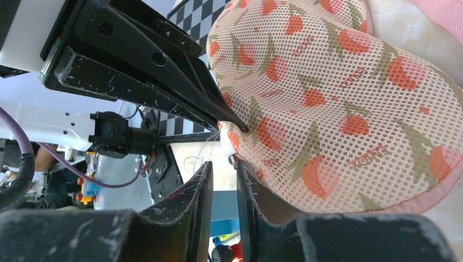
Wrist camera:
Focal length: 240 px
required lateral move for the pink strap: Right.
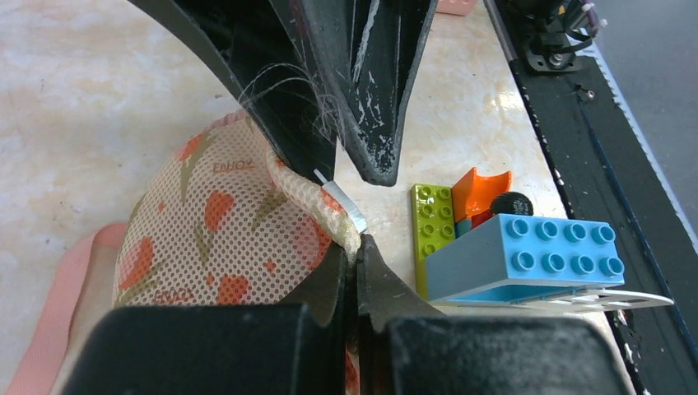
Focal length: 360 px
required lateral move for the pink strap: Left.
